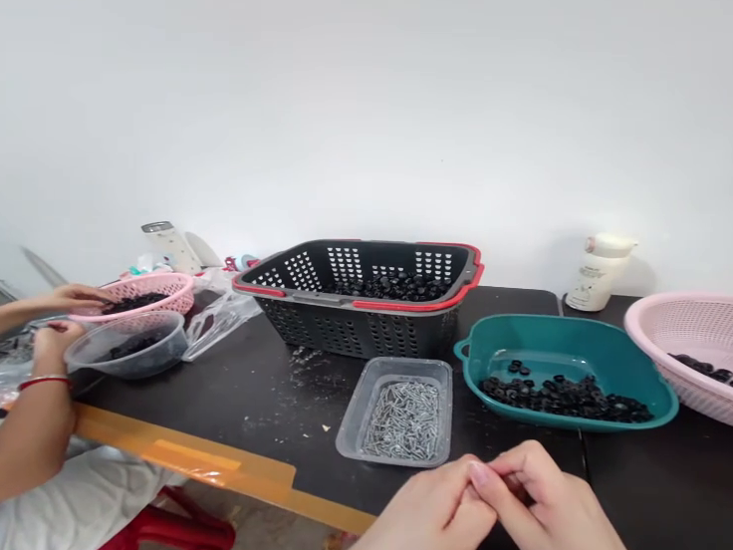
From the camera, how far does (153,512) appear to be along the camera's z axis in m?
0.799

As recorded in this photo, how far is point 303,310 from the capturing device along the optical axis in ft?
1.583

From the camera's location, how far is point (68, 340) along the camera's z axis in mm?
570

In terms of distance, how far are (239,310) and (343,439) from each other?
453 mm

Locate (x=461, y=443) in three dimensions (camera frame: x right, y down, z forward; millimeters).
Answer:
(116, 272, 349)

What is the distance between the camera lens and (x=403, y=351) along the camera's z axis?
1.481 ft

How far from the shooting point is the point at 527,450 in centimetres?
18.5

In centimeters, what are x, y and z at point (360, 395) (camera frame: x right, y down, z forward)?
(-0.8, 19.8, 37.4)

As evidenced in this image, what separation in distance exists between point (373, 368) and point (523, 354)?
235mm

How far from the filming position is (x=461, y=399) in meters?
0.398

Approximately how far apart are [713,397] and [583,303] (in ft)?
0.936

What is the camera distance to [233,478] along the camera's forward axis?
0.340 meters

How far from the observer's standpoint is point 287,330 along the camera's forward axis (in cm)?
54.4

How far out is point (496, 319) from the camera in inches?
18.05

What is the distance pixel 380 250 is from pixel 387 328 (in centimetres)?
23.7

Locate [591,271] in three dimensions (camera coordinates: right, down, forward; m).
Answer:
(0.386, -0.008, 0.523)

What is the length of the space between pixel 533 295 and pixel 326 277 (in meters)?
0.446

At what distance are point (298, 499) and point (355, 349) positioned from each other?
0.825ft
